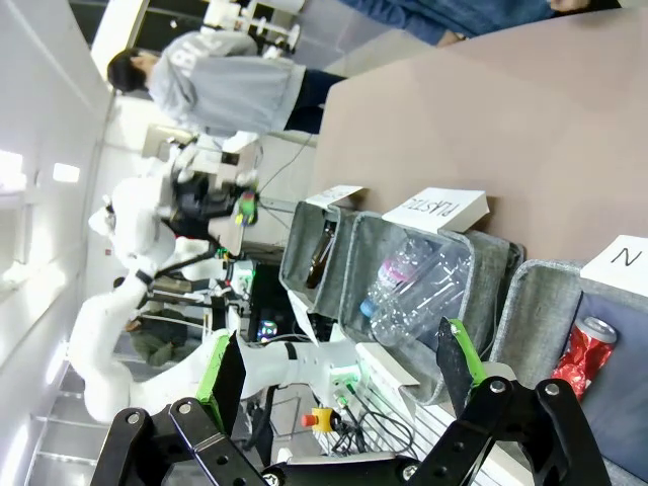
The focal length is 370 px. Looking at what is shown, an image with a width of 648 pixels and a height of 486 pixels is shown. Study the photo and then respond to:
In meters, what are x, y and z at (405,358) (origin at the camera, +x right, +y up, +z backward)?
(0.129, -0.174, -0.566)

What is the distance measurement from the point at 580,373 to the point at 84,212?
17.634 feet

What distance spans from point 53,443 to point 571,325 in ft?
12.586

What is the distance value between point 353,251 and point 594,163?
0.413 metres

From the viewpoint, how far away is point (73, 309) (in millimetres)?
4148

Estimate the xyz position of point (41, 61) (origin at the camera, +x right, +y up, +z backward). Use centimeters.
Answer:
(-229.7, 152.9, -206.0)

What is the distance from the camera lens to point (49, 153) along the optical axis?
109.95 inches

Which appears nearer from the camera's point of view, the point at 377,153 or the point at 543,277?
the point at 543,277

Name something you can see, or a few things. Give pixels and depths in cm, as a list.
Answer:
- red can [585, 355]: 28.5 cm

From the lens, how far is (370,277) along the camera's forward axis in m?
0.665

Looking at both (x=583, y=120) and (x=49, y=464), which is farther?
(x=49, y=464)

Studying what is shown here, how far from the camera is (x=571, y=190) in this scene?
1.212ft

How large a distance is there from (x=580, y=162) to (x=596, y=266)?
0.172 m

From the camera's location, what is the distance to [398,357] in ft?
1.865

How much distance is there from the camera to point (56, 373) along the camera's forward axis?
3328 mm

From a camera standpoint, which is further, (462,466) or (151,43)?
(151,43)

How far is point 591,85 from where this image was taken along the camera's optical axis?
337mm

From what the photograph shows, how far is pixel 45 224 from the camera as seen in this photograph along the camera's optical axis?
2.964 meters
